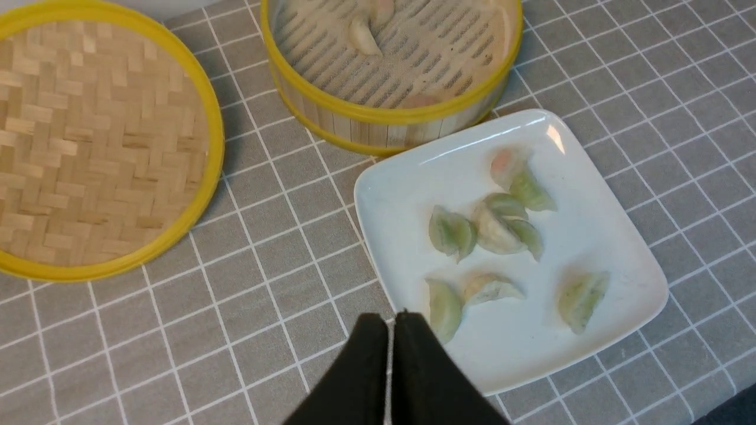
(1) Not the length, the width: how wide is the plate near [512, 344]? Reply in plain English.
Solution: My estimate is 9.3 inches.
